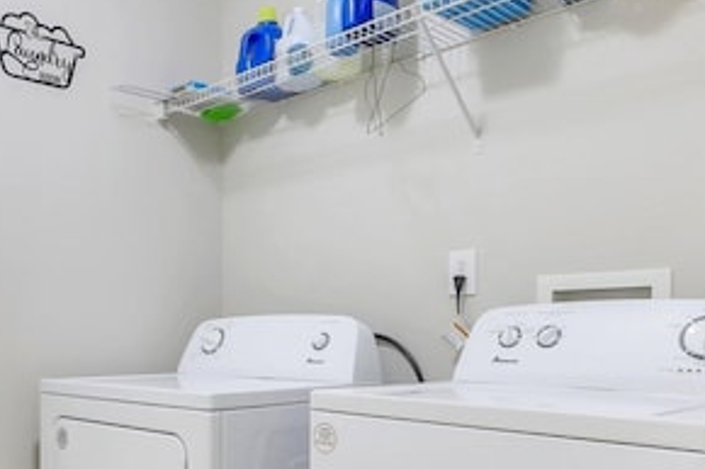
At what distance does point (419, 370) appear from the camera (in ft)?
6.61

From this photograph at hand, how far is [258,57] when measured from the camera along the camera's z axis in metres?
2.31

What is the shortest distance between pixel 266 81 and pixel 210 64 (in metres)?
0.47

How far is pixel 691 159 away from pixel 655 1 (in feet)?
1.14

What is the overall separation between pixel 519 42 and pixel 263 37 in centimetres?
74

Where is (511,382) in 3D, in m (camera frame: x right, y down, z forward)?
(0.32, 0.31, 1.61)

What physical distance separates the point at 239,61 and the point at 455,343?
110 centimetres

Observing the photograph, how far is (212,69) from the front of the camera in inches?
104

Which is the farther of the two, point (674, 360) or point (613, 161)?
point (613, 161)

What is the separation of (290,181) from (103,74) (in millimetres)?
660

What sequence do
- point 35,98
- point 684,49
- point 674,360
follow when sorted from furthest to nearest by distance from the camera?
point 35,98 → point 684,49 → point 674,360

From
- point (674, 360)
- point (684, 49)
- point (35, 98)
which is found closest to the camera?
point (674, 360)

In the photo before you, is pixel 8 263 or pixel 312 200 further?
pixel 312 200

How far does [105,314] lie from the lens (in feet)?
7.08

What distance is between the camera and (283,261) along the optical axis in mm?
2370

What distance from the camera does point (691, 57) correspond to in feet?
5.68

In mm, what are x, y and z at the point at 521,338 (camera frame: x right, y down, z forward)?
(344, 227, 1657)

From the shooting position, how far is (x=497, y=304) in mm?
1904

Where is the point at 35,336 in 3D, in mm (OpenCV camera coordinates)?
(-889, 280, 1960)

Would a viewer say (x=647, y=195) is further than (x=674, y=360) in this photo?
Yes

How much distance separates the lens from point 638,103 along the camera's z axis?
1781 mm

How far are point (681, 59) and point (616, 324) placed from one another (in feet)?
1.87

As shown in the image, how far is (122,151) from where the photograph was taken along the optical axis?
228 cm
